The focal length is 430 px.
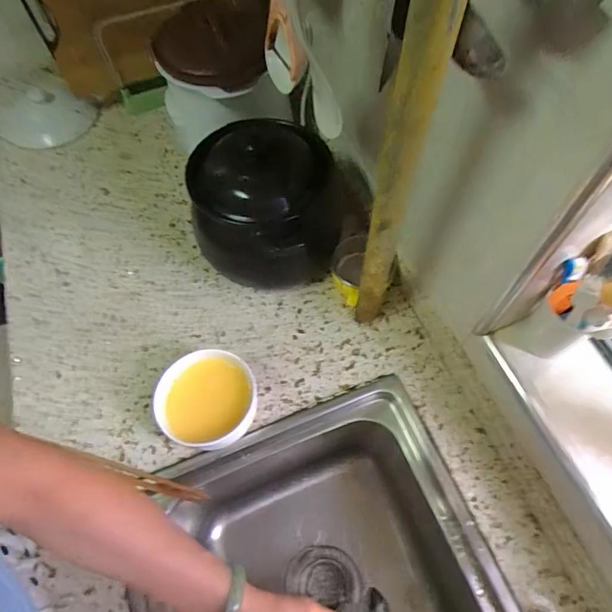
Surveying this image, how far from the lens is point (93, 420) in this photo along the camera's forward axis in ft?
1.960

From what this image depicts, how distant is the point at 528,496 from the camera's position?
50.6 cm

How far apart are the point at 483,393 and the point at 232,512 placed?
430mm

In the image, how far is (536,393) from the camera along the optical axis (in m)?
0.489

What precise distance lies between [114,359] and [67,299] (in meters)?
0.138

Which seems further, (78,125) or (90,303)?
(78,125)

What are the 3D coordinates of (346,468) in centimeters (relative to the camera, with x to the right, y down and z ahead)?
(6.9, 27.7, 73.8)

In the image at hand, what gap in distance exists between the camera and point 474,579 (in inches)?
19.51

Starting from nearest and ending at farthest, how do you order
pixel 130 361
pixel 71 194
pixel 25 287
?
pixel 130 361, pixel 25 287, pixel 71 194

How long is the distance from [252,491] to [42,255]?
51.9cm

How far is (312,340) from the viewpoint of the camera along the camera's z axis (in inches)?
25.23

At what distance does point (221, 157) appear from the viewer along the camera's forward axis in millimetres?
585

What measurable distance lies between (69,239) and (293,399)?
0.469 metres

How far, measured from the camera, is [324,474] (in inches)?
28.28

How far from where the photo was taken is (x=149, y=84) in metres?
0.827

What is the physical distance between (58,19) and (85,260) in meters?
0.412

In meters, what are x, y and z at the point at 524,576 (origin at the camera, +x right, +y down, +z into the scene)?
(0.253, 0.312, 0.491)

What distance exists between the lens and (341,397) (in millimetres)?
594

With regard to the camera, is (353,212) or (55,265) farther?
(55,265)

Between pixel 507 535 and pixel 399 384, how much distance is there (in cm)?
21.8

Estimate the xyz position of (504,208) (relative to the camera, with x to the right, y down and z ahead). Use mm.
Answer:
(222, -109, 472)

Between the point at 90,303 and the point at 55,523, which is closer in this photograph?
the point at 55,523

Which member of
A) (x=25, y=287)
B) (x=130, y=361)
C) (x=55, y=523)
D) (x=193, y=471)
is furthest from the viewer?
(x=25, y=287)
